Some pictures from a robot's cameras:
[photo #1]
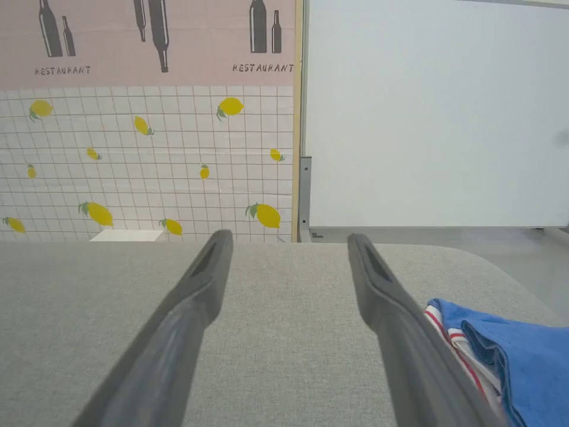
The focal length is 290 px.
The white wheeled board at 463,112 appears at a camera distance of 39.7 inches.
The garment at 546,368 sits 8.7 inches from the camera.
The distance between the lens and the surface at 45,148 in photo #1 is 36.4 inches.
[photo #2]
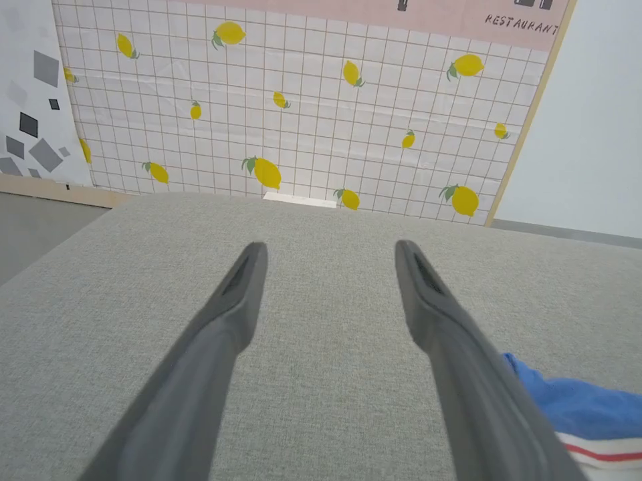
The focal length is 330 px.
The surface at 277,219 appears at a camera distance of 16.2 inches.
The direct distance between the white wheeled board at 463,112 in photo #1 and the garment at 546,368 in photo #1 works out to 39.6 inches.
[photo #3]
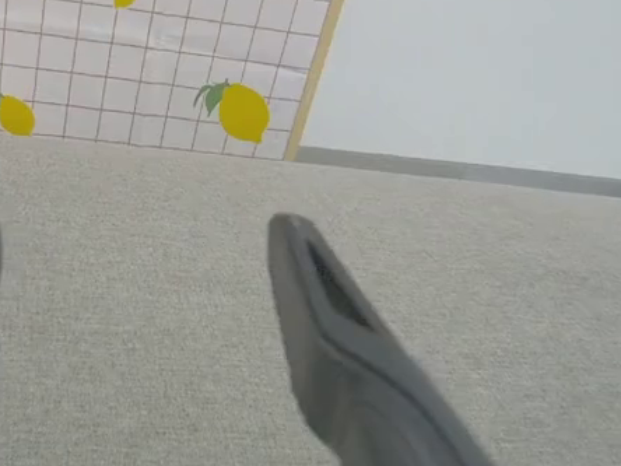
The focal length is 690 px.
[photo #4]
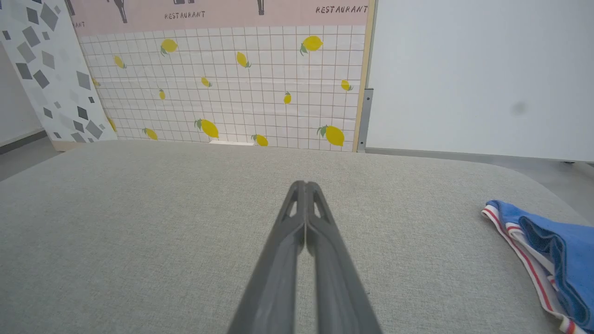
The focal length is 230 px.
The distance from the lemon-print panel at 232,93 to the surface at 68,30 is 31.6 inches.
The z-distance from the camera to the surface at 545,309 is 7.9 inches.
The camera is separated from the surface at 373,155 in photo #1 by 42.0 inches.
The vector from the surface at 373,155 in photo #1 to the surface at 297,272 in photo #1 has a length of 30.7 inches.
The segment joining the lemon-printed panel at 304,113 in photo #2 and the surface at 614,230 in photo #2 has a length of 45.6 inches.
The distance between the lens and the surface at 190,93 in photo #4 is 40.3 inches.
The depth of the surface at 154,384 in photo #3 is 10.6 inches.
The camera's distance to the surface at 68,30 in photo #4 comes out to 38.2 inches.
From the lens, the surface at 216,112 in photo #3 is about 39.7 inches away.
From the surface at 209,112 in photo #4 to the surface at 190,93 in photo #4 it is 4.5 inches.
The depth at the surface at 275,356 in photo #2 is 9.3 inches.
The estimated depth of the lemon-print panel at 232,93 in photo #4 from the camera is 38.9 inches.
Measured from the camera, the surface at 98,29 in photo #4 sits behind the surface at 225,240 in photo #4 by 26.5 inches.
